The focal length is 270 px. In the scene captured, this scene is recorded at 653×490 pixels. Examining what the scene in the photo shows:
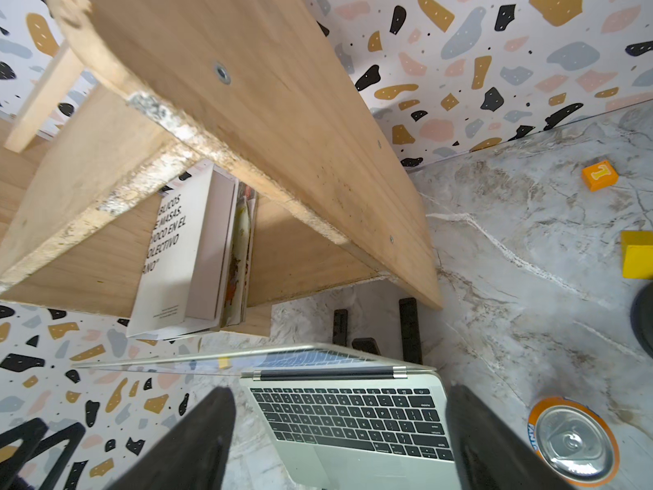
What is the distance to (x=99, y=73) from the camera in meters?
0.10

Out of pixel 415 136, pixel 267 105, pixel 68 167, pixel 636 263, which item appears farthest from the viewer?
pixel 415 136

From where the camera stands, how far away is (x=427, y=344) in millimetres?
435

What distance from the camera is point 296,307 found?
2.038ft

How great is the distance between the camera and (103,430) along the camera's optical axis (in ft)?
2.09

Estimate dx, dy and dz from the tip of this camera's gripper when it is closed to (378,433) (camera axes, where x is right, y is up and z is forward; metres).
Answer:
(0.063, -0.180, 0.261)

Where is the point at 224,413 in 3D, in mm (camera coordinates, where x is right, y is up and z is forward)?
(-32, -50, 90)

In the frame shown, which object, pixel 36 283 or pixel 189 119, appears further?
pixel 36 283

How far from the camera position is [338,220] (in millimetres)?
200

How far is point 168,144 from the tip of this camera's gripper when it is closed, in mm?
124

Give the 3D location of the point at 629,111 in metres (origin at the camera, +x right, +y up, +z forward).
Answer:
(0.441, 0.181, 0.372)

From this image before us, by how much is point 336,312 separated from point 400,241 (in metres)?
0.26

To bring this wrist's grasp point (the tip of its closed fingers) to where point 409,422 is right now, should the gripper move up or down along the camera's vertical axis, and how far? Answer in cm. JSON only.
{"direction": "down", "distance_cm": 14.8}

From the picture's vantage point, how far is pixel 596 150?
0.38m

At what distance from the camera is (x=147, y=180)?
0.15 m

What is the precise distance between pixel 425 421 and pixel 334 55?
0.39 metres

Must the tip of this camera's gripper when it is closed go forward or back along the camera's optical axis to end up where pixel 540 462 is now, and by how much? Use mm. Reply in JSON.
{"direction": "back", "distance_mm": 35}

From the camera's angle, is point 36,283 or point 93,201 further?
point 36,283

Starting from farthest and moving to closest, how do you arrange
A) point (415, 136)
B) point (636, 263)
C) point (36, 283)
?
point (415, 136) → point (36, 283) → point (636, 263)

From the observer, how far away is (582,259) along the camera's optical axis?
0.35 meters

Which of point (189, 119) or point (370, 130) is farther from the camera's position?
point (370, 130)

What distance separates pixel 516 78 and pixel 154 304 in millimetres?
590

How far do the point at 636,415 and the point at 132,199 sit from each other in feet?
1.67

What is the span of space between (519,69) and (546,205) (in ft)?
0.62

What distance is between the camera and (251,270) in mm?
405

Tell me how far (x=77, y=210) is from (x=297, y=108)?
153 mm

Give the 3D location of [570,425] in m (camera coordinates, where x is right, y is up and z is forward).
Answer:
(0.221, -0.152, 0.236)
